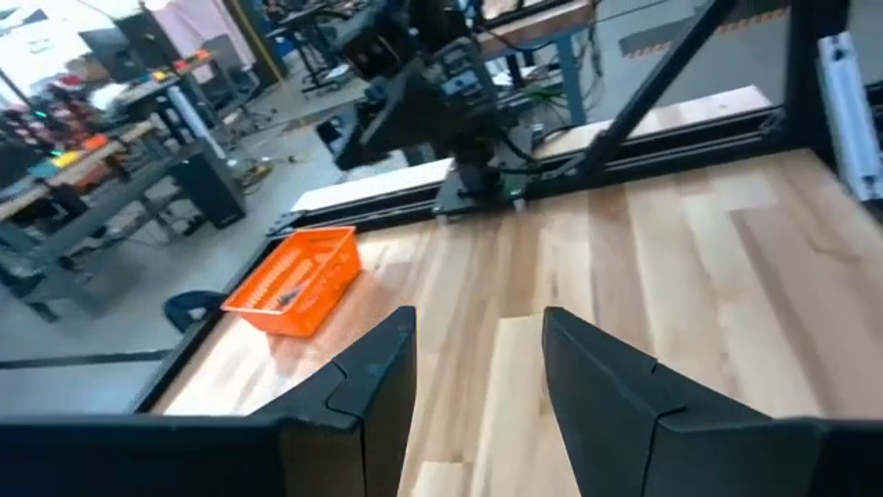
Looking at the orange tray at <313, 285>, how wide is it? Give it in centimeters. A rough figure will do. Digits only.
17
